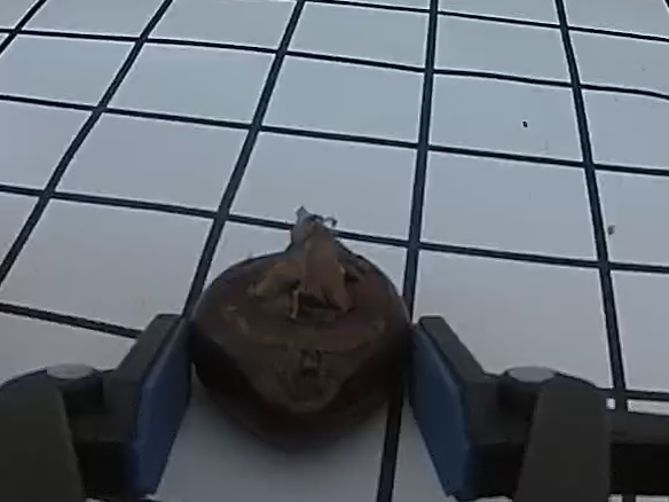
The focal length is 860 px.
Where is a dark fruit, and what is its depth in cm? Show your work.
Location: (299, 340)
Opposite edges: (216, 402), (385, 277)
Apparent span = √((385 − 216)² + (402 − 277)²) = 210 px
Physical span ≈ 3.6 cm
Depth = focal length × physical span / apparent span = 860 × 3.6 / 210 = 14.7 cm
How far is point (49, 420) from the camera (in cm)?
8.4
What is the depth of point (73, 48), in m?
0.28
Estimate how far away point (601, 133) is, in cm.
24.0
